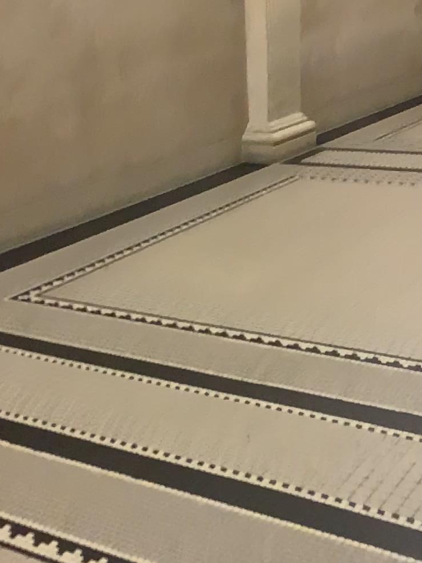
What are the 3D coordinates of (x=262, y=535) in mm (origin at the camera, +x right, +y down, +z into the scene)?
(128, 635, 2248)

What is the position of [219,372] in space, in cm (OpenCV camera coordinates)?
(3, 32, 321)

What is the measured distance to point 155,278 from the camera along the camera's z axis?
167 inches

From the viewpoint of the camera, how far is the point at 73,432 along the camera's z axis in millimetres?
2819

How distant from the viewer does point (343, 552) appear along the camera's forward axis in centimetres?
215

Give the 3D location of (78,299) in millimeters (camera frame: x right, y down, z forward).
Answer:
(-588, 82, 4029)

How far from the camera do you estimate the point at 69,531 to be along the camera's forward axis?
2.31 meters

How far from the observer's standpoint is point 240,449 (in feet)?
8.73

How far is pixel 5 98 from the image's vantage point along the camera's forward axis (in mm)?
4822

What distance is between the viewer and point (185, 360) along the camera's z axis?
333 cm

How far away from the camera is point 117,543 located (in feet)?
7.36

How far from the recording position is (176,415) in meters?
2.90
